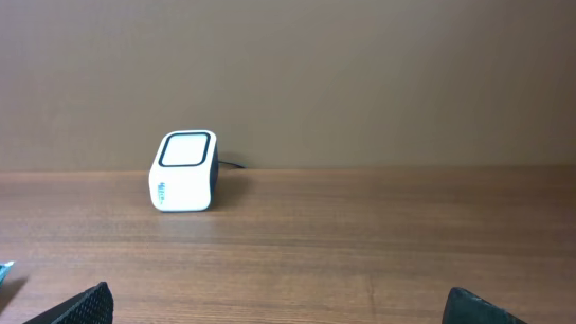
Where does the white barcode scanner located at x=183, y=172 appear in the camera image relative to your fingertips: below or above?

above

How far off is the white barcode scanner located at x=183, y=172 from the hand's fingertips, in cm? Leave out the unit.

42.3

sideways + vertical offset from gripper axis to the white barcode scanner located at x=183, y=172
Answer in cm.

13.9 left and 12.6 down

